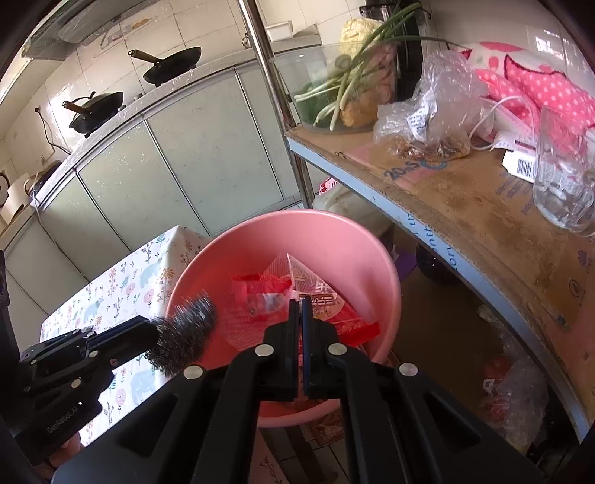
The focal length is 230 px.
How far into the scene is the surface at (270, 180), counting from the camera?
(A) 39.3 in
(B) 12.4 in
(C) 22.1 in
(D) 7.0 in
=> (A)
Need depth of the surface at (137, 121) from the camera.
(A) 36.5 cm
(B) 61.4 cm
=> (B)
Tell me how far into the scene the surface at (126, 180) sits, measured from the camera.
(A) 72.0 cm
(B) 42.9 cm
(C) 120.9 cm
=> (A)
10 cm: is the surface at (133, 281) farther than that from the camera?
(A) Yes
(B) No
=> (A)
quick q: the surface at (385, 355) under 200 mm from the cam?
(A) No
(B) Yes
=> (B)
